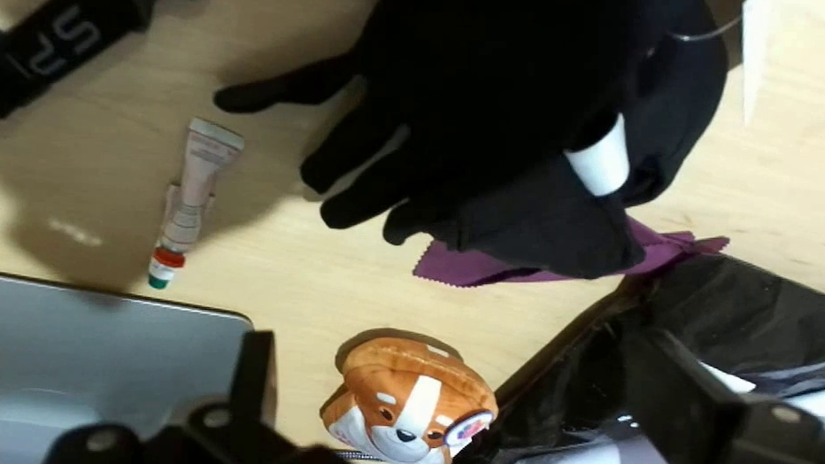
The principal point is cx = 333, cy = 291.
**Question:** With the camera at the origin and axes x right, y down, z forward, what are the coordinates of the brown toy in inches?
**Answer:** (2.1, 3.1, 17.4)

